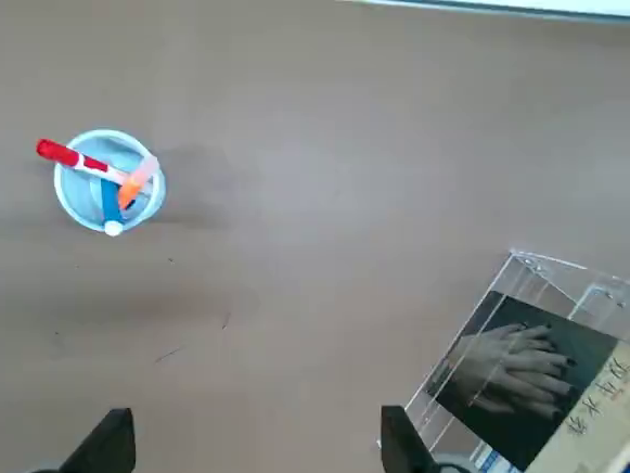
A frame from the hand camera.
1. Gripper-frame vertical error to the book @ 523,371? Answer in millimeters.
down 103
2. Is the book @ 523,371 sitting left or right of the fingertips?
right
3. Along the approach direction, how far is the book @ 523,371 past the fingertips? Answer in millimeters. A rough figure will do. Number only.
301
